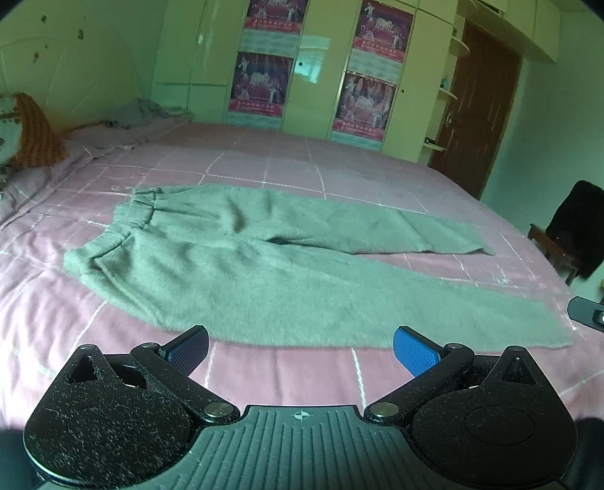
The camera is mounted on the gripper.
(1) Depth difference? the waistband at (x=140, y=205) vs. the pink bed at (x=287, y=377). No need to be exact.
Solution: 18cm
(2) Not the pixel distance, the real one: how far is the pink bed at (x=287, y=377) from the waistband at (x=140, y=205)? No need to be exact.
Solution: 38cm
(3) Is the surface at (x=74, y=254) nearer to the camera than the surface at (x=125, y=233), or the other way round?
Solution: The surface at (x=74, y=254)
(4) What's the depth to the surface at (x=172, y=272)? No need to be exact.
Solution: 34cm
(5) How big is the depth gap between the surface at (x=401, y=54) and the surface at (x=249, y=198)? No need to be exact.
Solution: 90cm
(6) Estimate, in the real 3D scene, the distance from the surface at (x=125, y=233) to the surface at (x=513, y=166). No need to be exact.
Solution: 311cm
